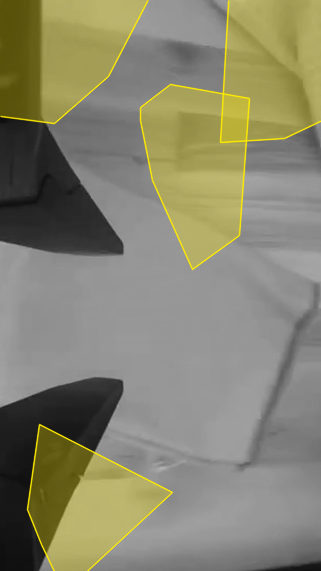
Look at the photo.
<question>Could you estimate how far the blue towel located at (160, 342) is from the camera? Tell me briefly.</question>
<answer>Its depth is about 0.244 metres.</answer>
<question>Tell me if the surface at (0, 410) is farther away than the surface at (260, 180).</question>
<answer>no</answer>
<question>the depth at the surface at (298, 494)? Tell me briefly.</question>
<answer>Around 0.283 metres.</answer>
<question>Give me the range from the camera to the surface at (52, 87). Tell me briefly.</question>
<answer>0.213 metres from the camera.</answer>
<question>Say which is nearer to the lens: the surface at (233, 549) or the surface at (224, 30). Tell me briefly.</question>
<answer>The surface at (224, 30), I think.</answer>
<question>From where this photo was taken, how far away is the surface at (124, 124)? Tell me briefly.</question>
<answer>0.222 metres or so.</answer>
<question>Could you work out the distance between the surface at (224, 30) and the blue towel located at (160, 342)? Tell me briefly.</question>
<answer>My estimate is 0.214 metres.</answer>
